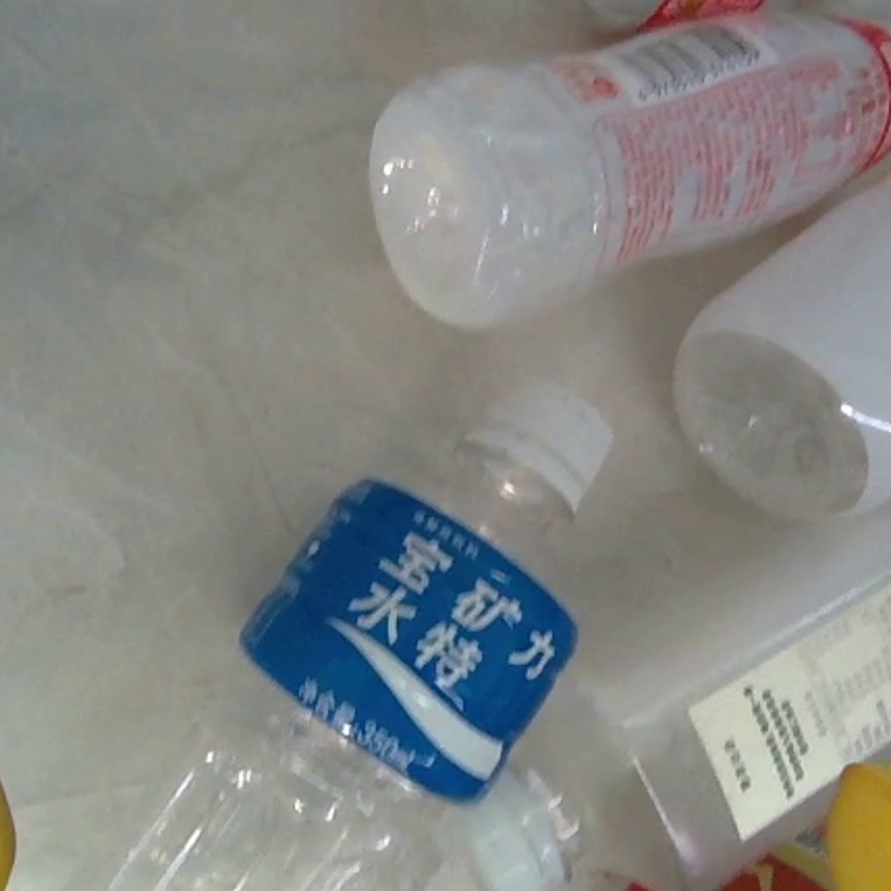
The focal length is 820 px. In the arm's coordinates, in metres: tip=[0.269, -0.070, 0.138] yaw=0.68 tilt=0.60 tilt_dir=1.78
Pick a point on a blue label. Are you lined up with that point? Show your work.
Blue label: pixel (414, 634)
Spot straight below the gripper: (318, 713)
Gap right in the image ≈ 0.017 m
Gap up in the image ≈ 0.015 m
Image right, in the arm's axes = (cos(yaw), sin(yaw)) = (cos(0.68), sin(0.68)) = (0.778, 0.629)
Image up, in the arm's axes = (-sin(yaw), cos(yaw)) = (-0.629, 0.778)
Move = gap right × image right + gap up × image up = 0.017 × (0.778, 0.629) + 0.015 × (-0.629, 0.778) = (0.004, 0.022) m
Goal = tip + move = (0.269, -0.070) + (0.004, 0.022) = (0.273, -0.048) m
Length of the move = √(0.004² + 0.022²) = 0.022 m
Lined up (within 0.02 m)? 0.022 ≥ 0.02, so no
